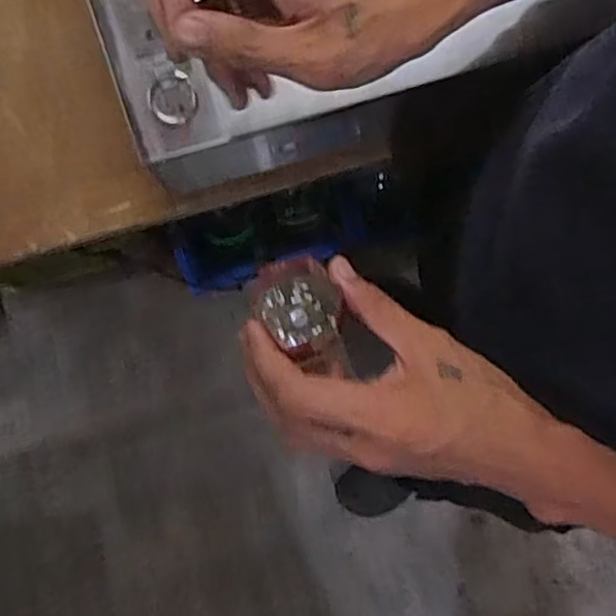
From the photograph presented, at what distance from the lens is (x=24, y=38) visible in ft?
1.972

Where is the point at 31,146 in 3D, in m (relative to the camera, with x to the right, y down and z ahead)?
(-0.254, -0.149, 0.597)

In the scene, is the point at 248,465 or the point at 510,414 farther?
the point at 248,465

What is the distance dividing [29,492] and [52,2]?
981 millimetres

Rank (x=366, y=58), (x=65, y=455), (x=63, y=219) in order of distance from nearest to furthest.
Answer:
(x=366, y=58) → (x=63, y=219) → (x=65, y=455)

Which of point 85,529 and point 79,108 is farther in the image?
point 85,529

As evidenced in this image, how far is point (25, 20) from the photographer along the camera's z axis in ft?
1.973

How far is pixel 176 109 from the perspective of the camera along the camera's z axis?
473 millimetres

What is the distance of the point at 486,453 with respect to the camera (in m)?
0.320

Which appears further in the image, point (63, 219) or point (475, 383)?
point (63, 219)

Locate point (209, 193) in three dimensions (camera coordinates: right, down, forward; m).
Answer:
(-0.089, -0.103, 0.588)

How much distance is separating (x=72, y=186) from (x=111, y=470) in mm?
839

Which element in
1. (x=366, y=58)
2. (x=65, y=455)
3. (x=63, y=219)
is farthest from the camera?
(x=65, y=455)

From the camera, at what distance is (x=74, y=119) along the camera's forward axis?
1.983 feet

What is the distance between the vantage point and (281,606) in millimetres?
1344

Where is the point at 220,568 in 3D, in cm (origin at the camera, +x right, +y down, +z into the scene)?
(-18.2, 54.3, 135.2)

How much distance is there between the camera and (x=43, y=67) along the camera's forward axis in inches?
23.76

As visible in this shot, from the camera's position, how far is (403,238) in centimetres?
109.7

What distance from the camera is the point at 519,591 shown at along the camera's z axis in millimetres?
1348

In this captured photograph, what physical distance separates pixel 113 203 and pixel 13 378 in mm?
845

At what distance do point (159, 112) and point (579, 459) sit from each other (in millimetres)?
360

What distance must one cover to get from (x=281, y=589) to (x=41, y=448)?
568mm

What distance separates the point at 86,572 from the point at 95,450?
25.1 centimetres
